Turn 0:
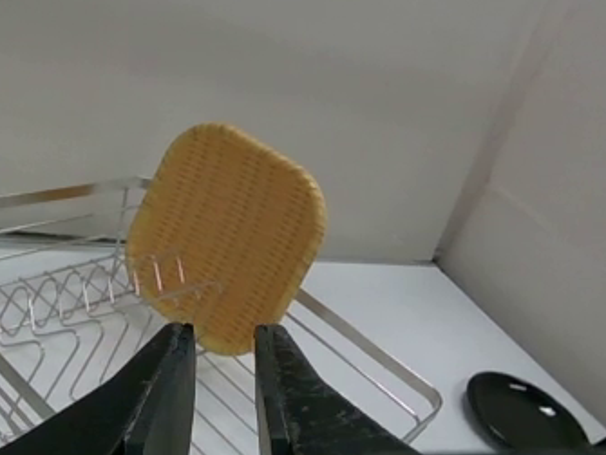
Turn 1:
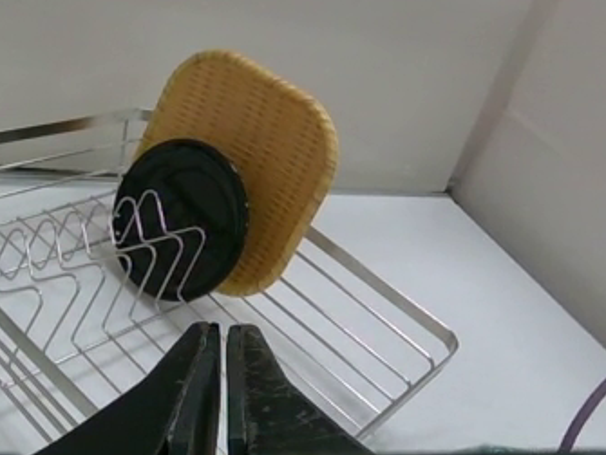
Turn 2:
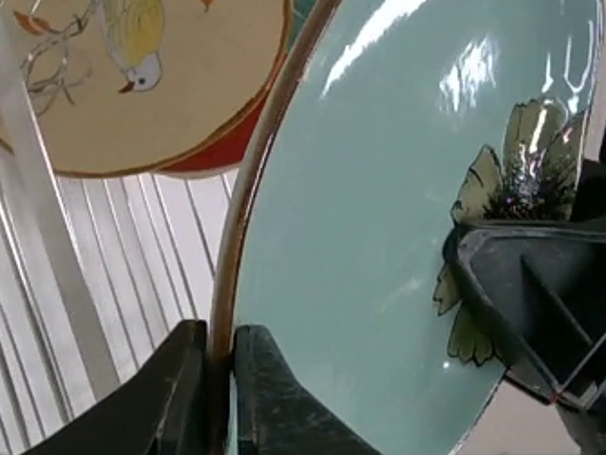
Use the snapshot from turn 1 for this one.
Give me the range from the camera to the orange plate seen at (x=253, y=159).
63.7 centimetres
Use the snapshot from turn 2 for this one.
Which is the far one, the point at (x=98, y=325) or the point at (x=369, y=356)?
the point at (x=98, y=325)
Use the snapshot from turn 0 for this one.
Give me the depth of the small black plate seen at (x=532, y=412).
86.7 centimetres
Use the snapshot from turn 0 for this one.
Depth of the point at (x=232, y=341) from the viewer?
66.6 centimetres
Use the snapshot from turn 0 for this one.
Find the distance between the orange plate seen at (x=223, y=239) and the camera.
67.9 centimetres
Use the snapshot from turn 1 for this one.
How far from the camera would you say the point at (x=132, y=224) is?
65.7 centimetres
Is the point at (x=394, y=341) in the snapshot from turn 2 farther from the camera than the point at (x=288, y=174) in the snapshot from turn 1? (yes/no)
no
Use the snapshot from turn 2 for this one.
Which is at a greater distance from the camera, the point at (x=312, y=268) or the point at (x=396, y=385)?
the point at (x=396, y=385)
